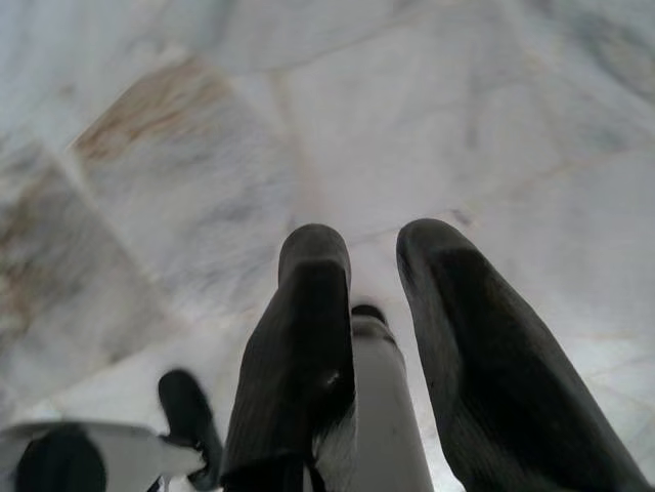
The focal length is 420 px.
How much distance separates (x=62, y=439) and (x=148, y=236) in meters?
0.383

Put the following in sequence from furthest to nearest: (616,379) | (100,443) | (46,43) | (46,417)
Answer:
(46,43) → (46,417) → (616,379) → (100,443)

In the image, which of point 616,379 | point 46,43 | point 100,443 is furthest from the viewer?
point 46,43

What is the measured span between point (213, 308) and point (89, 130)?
38.9cm

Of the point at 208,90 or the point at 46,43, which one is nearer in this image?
the point at 208,90

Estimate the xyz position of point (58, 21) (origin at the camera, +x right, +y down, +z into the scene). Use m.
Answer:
(-0.522, -0.427, 0.795)

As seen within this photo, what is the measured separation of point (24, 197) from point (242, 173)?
400 millimetres

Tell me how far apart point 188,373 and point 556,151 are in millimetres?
680

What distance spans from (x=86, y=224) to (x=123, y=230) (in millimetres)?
70

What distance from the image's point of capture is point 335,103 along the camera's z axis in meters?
0.676

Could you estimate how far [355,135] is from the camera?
26.33 inches

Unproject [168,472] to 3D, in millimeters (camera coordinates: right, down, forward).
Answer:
(-201, 288, 516)

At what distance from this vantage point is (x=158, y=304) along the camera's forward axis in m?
0.680

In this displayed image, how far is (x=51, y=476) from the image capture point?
0.332 m

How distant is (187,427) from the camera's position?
63.6cm

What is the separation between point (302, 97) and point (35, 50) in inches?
21.50

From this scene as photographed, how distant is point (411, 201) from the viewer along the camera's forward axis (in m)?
0.654

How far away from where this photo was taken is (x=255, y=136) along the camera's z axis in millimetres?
683

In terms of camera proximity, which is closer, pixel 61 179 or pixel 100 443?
pixel 100 443

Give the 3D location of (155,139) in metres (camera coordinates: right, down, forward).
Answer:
(-0.297, -0.175, 0.704)

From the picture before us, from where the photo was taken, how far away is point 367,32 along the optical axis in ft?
2.241

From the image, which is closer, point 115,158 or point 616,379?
point 616,379

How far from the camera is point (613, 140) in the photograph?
63.1cm
